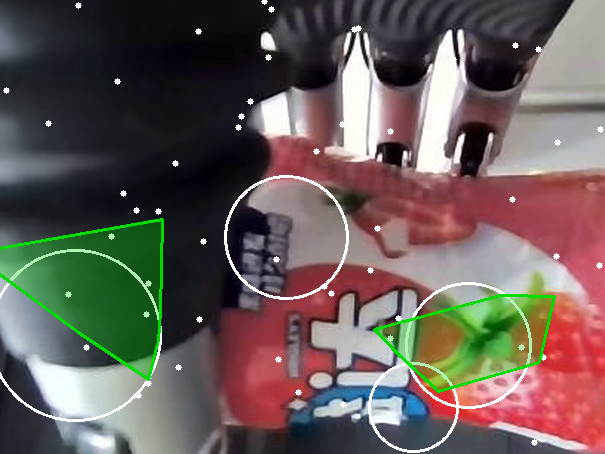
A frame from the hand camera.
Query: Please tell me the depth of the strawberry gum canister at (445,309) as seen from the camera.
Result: 9.2 centimetres
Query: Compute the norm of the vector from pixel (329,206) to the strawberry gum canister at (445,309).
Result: 3.2 centimetres
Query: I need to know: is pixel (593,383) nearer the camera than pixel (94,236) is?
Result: No
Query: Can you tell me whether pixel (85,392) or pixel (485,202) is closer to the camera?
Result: Pixel (85,392)
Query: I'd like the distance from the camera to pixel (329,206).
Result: 9.5 centimetres
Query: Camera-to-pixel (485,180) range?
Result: 10.0 centimetres
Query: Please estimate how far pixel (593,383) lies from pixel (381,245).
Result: 5.2 centimetres
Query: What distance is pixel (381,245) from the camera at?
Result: 9.4 centimetres
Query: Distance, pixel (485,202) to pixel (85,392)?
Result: 8.3 centimetres
